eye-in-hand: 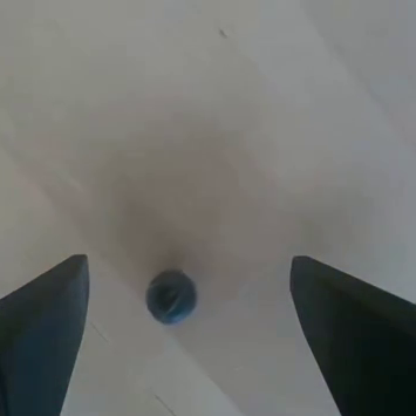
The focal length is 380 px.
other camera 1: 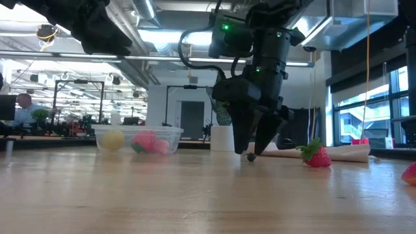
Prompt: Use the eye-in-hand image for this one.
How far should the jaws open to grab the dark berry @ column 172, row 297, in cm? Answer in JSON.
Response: {"estimate_cm": 1.5}

